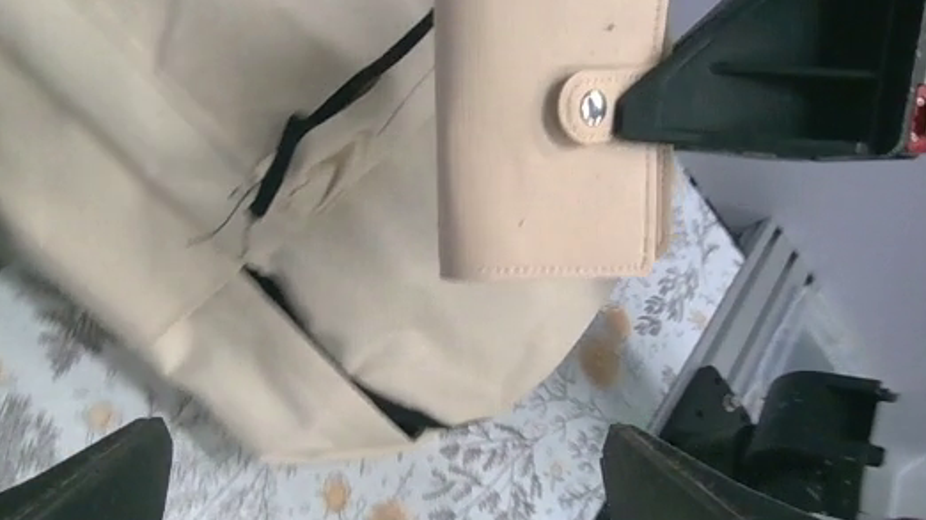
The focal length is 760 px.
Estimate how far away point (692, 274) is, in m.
0.666
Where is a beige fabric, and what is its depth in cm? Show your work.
Pixel: (144, 31)
Opposite edges: (17, 240), (402, 34)
Size in the image = √((402 - 17)² + (240 - 34)²) = 437 px
Actual size ≈ 18.3 cm
Distance from the camera = focal length × actual size / size in the image = 760 × 18.3 / 437 = 31.8 cm
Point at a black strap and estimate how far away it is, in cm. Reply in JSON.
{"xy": [300, 125], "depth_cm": 29.6}
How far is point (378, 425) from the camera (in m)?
0.380
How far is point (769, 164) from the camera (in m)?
0.722
